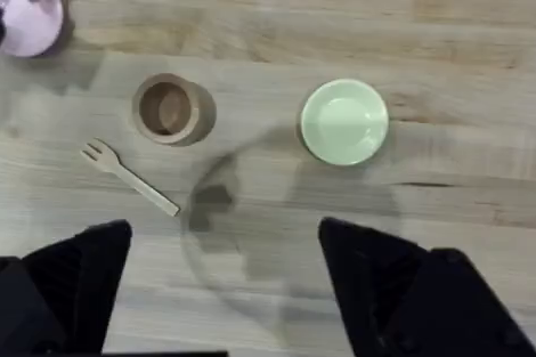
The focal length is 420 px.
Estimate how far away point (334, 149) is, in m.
0.395
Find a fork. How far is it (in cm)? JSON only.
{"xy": [98, 153], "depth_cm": 41.4}
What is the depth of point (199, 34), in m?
0.400
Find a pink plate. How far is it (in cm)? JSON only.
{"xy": [32, 16], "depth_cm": 37.7}
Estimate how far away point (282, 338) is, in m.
0.421
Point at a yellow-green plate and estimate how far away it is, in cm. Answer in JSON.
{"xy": [344, 118], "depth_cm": 39.3}
